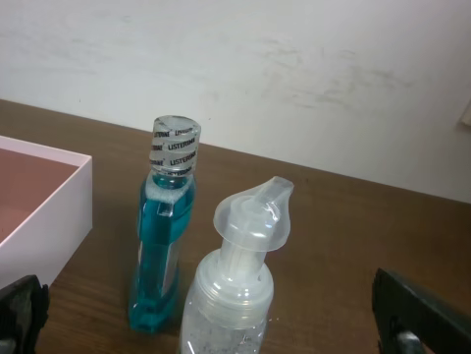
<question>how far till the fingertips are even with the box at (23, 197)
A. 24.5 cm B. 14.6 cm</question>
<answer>A</answer>
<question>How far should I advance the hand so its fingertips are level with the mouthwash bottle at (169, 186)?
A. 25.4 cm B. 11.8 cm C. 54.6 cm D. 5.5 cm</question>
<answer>B</answer>
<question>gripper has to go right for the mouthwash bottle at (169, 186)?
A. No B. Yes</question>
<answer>A</answer>
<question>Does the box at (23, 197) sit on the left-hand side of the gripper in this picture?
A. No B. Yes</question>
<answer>B</answer>
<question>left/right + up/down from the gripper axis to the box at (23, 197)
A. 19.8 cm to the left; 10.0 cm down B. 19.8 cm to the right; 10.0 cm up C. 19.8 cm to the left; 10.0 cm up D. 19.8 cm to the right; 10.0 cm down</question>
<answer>A</answer>
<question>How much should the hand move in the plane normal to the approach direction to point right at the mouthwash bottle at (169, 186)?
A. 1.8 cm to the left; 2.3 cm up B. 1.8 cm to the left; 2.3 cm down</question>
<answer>B</answer>
